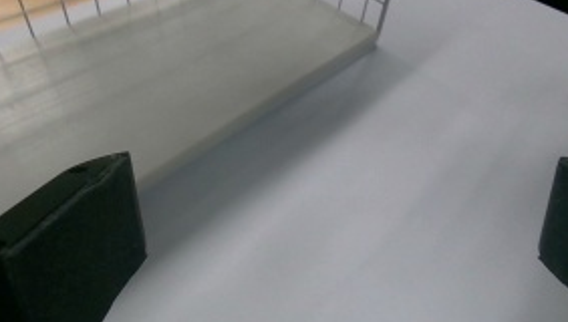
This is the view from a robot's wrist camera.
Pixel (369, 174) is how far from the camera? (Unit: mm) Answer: The depth is 281 millimeters.
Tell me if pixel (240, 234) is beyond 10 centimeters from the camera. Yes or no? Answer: Yes.
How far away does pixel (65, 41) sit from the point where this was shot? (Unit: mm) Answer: I'd estimate 319 millimeters.
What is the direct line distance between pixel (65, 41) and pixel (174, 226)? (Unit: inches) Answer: 6.7 inches or so.
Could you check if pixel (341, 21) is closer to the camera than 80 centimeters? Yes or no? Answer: Yes.
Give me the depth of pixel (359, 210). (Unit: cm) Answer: I'd estimate 26.0 centimeters.
